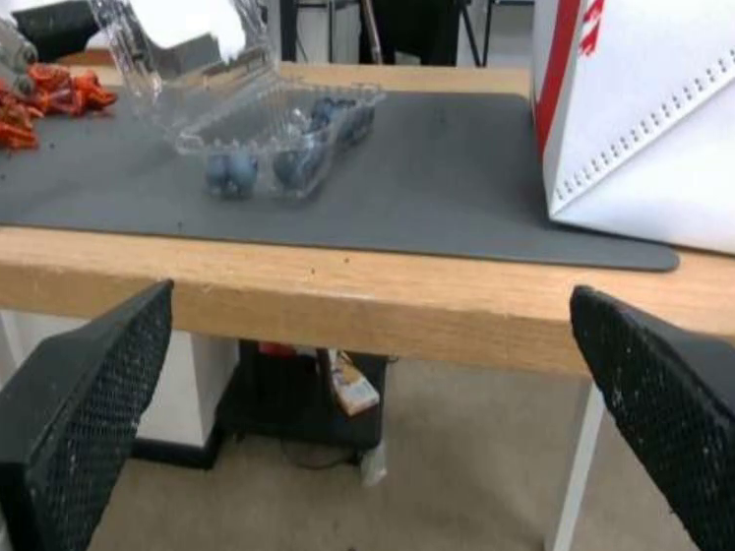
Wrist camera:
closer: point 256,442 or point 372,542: Point 372,542
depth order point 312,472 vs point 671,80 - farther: Point 312,472
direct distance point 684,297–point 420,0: 2.50 meters
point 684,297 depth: 0.22 meters
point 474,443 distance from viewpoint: 1.32 meters
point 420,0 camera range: 2.48 meters
